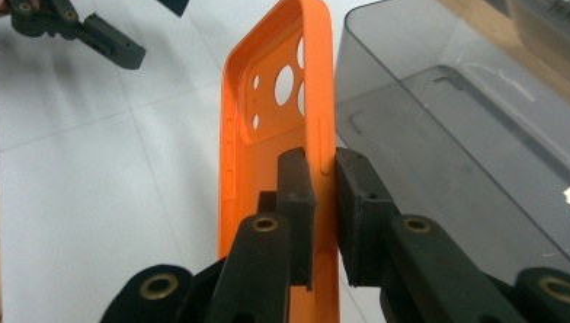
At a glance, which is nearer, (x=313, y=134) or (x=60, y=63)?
(x=313, y=134)

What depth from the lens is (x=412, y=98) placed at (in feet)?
0.570

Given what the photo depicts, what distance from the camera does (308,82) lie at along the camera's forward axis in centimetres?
10.0

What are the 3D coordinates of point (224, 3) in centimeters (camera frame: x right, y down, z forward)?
(-7.3, -19.0, 37.9)

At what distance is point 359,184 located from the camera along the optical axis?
0.079 m

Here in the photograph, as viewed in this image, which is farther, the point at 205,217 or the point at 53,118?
the point at 53,118

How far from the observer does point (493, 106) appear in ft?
1.004

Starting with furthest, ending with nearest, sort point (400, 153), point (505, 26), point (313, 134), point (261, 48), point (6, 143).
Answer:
1. point (505, 26)
2. point (6, 143)
3. point (400, 153)
4. point (261, 48)
5. point (313, 134)

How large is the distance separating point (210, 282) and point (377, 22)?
23.0cm

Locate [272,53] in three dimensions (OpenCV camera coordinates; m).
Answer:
(-0.006, -0.057, 0.165)

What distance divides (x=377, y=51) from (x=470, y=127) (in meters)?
0.117

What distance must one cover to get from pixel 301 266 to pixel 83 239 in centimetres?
21.3

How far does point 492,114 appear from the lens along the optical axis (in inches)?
11.86

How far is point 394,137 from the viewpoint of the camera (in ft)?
0.674

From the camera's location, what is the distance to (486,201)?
0.155 meters

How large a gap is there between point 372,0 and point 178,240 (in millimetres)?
366

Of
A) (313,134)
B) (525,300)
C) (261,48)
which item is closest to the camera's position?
(525,300)

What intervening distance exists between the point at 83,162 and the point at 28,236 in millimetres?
64

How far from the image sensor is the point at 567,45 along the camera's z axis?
256mm

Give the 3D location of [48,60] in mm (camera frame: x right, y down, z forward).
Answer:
(-235, -101, 315)

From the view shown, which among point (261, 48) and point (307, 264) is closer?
point (307, 264)

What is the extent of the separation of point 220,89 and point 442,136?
21.0cm

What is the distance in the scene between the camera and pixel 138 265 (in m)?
0.218
